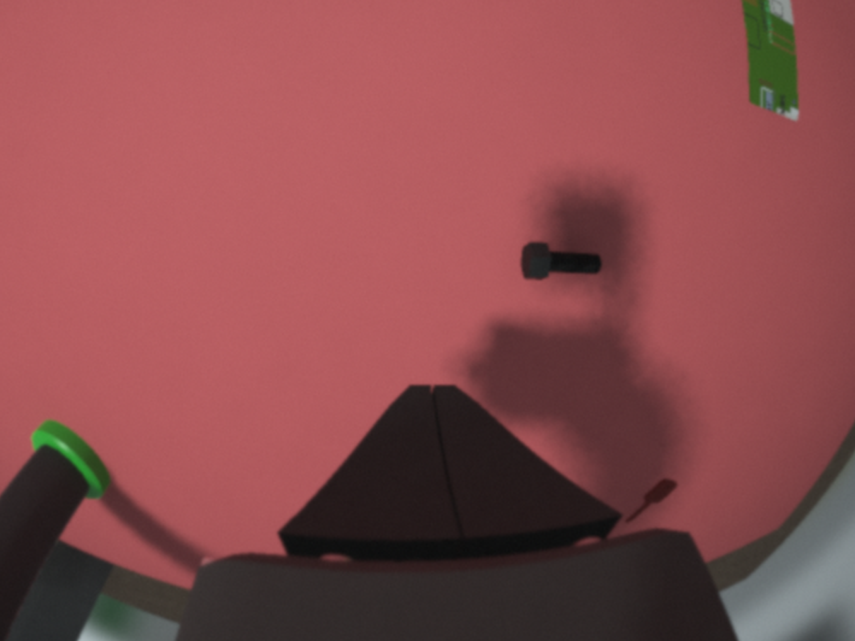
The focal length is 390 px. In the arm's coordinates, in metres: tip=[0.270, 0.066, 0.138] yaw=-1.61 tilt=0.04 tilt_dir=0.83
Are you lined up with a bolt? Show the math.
Bolt: pixel (544, 262)
Going straight down, the gripper lands at: (420, 281)
Offset right in the image ~ 0.053 m
Offset up in the image ~ 0.016 m
Image right, in the arm's axes = (cos(yaw), sin(yaw)) = (cos(-1.61), sin(-1.61)) = (-0.039, -0.999)
Image up, in the arm's axes = (-sin(yaw), cos(yaw)) = (0.999, -0.039)
Move = offset right * image right + offset up * image up = 0.053 * (-0.039, -0.999) + 0.016 * (0.999, -0.039) = (0.014, -0.054) m
New position = tip + move = (0.270, 0.066) + (0.014, -0.054) = (0.284, 0.012) m
Length of the move = sqrt(0.014**2 + (-0.054)**2) = 0.056 m
Lined up (within 0.02 m)? 0.056 >= 0.02, so no
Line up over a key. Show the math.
Key: pixel (655, 496)
Going straight down, the gripper lands at: (420, 281)
Offset right in the image ~ 0.216 m
Offset up in the image ~ -0.190 m
Image right, in the arm's axes = (cos(yaw), sin(yaw)) = (cos(-1.61), sin(-1.61)) = (-0.039, -0.999)
Image up, in the arm's axes = (-sin(yaw), cos(yaw)) = (0.999, -0.039)
Move = offset right * image right + offset up * image up = 0.216 * (-0.039, -0.999) + (-0.190) * (0.999, -0.039) = (-0.198, -0.208) m
New position = tip + move = (0.270, 0.066) + (-0.198, -0.208) = (0.072, -0.142) m
Length of the move = sqrt((-0.198)**2 + (-0.208)**2) = 0.287 m
Already lined up (within 0.02 m)? 0.287 >= 0.02, so no
